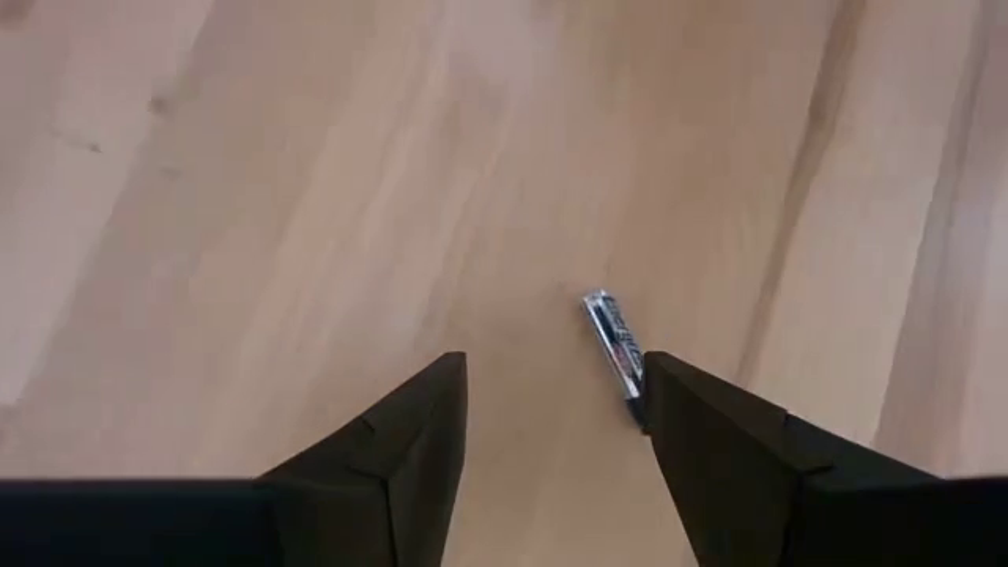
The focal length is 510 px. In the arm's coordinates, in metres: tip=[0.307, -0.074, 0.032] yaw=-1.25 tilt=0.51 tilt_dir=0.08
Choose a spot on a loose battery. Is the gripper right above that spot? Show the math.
Loose battery: pixel (616, 344)
Going straight down, the gripper lands at: (526, 374)
Gap right in the image ≈ 0.026 m
Gap up in the image ≈ 0.008 m
Image right, in the arm's axes = (cos(yaw), sin(yaw)) = (cos(-1.25), sin(-1.25)) = (0.315, -0.949)
Image up, in the arm's axes = (-sin(yaw), cos(yaw)) = (0.949, 0.315)
Move = gap right × image right + gap up × image up = 0.026 × (0.315, -0.949) + 0.008 × (0.949, 0.315) = (0.016, -0.022) m
New position = tip + move = (0.307, -0.074) + (0.016, -0.022) = (0.323, -0.096) m
Distance to move = √(0.016² + (-0.022)²) = 0.027 m
Lined up (within 0.02 m)? 0.027 ≥ 0.02, so no
